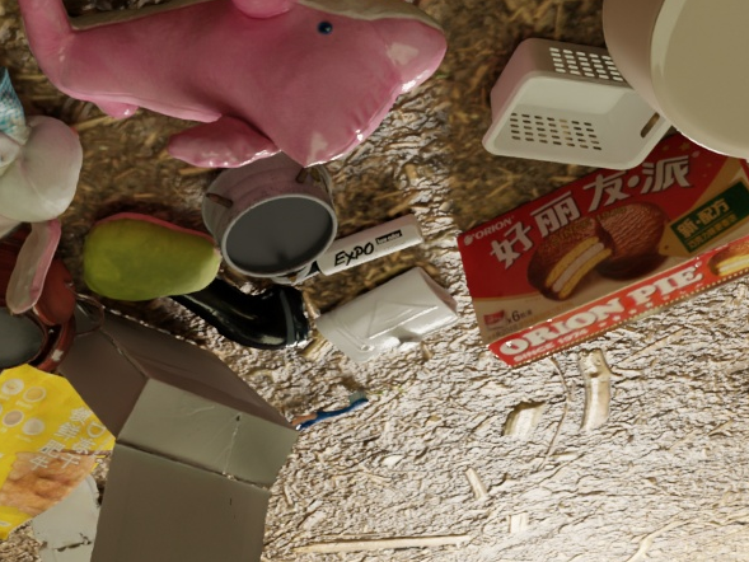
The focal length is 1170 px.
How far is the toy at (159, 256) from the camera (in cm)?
92.5
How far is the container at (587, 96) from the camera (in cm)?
83.3
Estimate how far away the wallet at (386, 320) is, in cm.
105.8
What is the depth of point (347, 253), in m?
0.960
